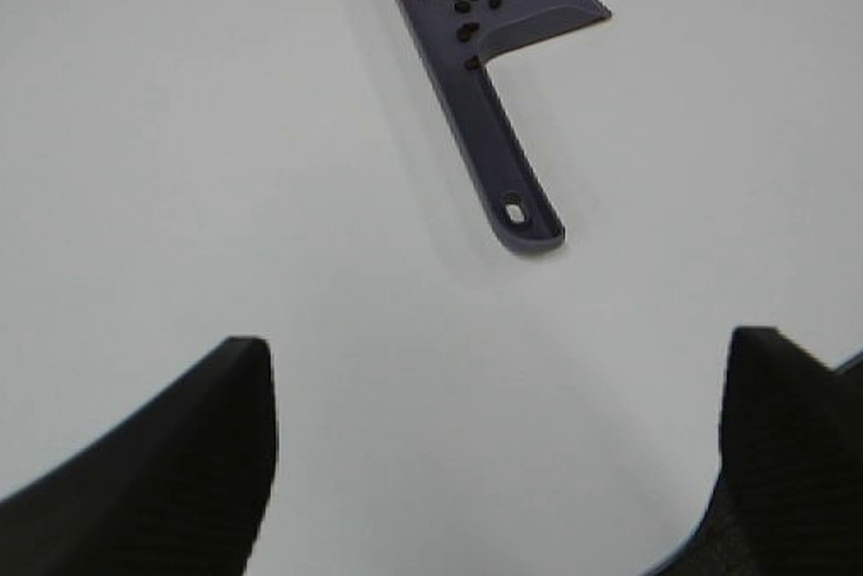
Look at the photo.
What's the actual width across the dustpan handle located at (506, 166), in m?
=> 0.029
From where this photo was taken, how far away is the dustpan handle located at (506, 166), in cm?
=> 42.5
